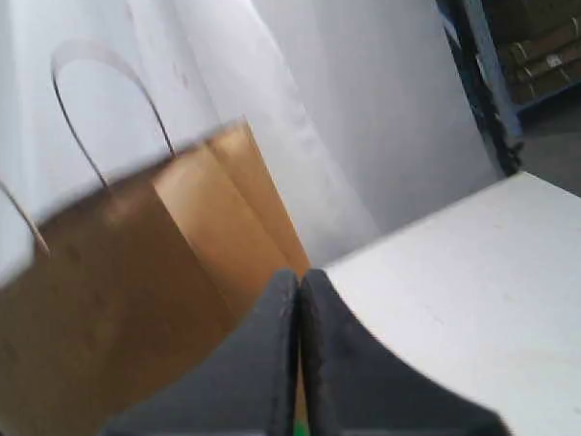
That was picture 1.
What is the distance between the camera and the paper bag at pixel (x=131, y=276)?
30 centimetres
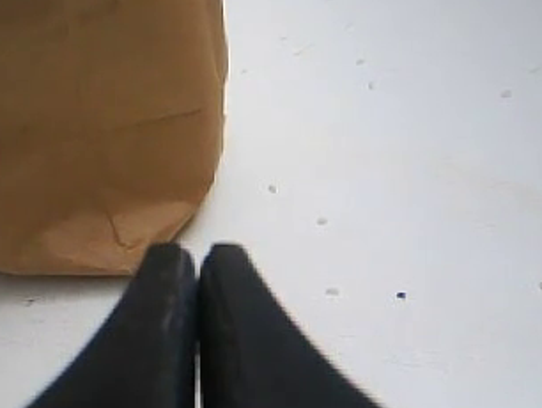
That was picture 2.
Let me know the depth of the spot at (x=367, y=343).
36 centimetres
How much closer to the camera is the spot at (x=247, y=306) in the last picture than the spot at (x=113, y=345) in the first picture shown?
22 centimetres
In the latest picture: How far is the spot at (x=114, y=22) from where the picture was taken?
33 centimetres
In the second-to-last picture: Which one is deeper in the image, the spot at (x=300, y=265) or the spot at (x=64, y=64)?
the spot at (x=64, y=64)
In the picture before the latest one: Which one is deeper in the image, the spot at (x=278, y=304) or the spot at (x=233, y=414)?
the spot at (x=278, y=304)
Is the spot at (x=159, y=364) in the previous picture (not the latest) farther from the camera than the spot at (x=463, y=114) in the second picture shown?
nope
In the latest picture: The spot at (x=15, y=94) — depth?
33 centimetres
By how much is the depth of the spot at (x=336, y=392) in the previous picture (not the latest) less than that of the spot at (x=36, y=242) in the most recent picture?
31 centimetres
